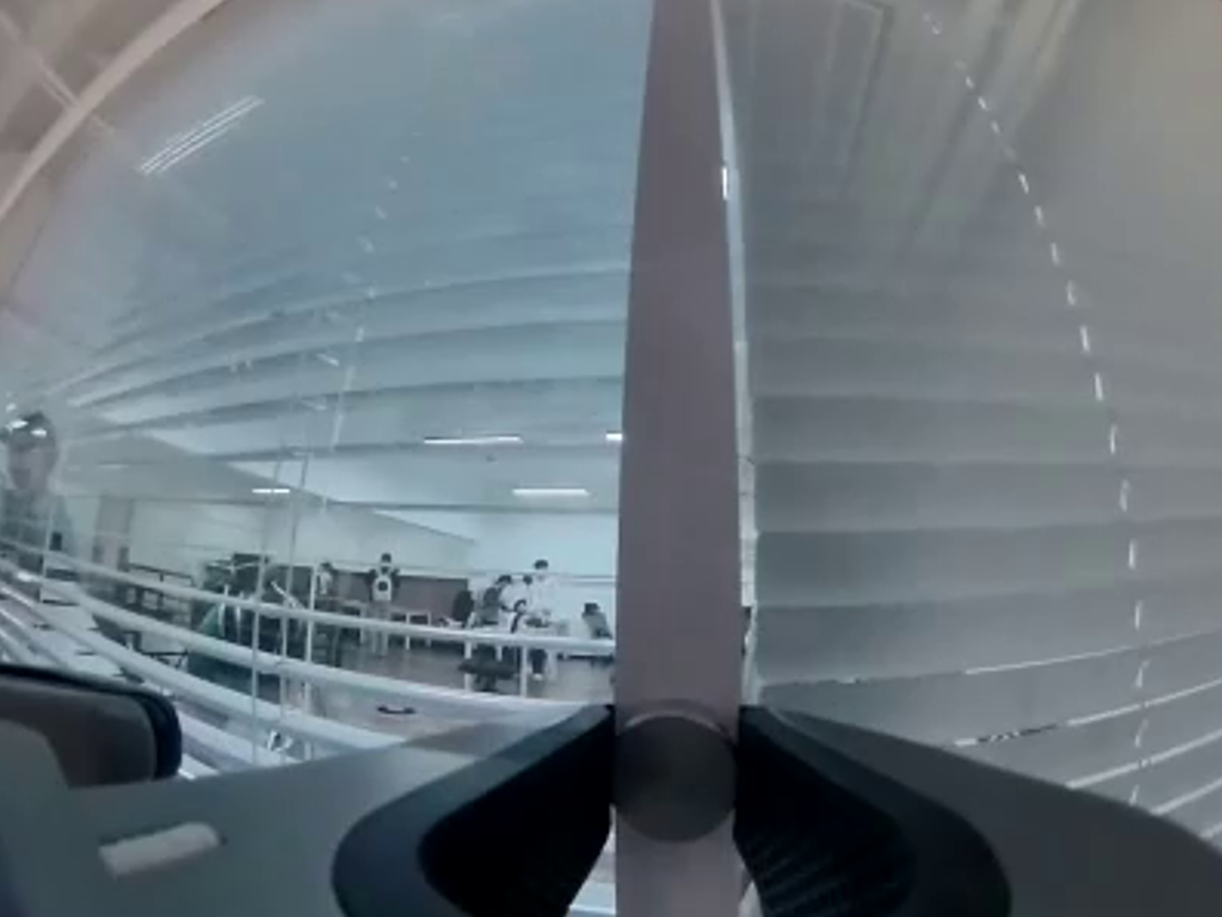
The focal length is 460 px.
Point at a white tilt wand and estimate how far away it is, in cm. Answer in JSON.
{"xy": [678, 318], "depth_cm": 11.3}
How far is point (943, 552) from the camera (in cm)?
14.1
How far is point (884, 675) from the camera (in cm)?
13.3
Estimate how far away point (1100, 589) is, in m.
0.134
